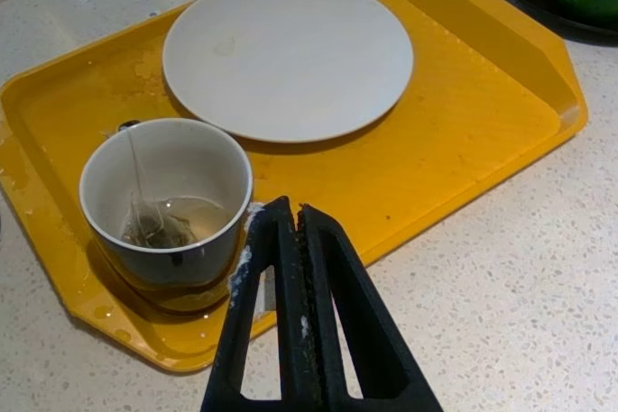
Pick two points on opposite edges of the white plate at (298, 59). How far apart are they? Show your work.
Real size ≈ 20.2 cm
Opposite edges: (162, 59), (412, 59)
Apparent size = 412 - 162 = 250 px
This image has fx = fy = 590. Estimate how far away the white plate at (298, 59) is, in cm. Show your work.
Depth = focal length * real size / apparent size = 590 * 20.2 / 250 = 47.7 cm
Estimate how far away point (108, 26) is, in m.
0.525
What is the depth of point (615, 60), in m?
0.497
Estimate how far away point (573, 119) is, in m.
0.444
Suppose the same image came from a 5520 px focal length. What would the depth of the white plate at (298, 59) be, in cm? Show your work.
Depth = focal length * real size / apparent size = 5520 * 20.2 / 250 = 446.0 cm
